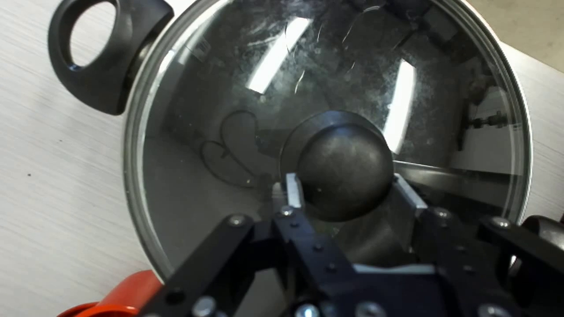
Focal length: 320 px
the spot at (110, 259) depth value: 30.9 cm.
depth of the spot at (109, 29): 29.7 cm.
shallower of the spot at (115, 265) and the spot at (424, 94): The spot at (424, 94).
the spot at (10, 167) depth estimate: 30.1 cm.
farther from lens, the spot at (217, 174) or the spot at (547, 261): The spot at (217, 174).
the spot at (10, 167) to the spot at (217, 174) dist: 23.4 cm.
line length the spot at (424, 94) to the spot at (547, 261): 12.5 cm.
